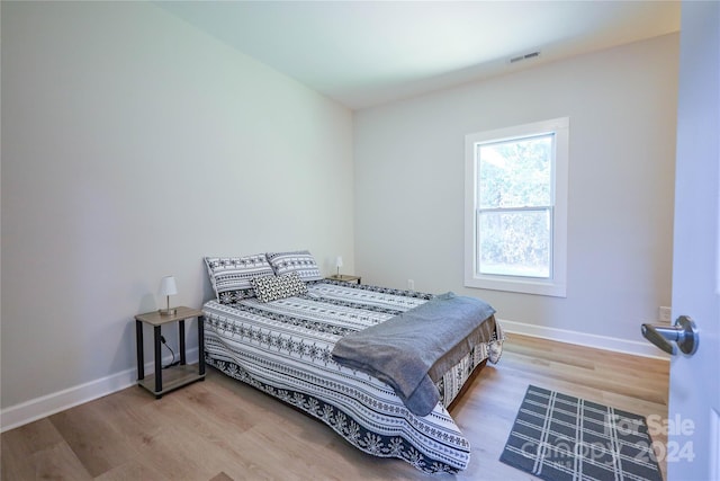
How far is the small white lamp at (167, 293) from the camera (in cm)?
229.1
